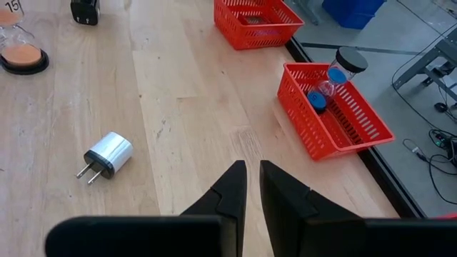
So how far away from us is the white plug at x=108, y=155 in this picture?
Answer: roughly 215 millimeters
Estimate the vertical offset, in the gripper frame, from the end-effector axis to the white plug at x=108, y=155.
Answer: 41 millimeters down
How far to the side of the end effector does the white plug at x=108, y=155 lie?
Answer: 125 millimeters to the left
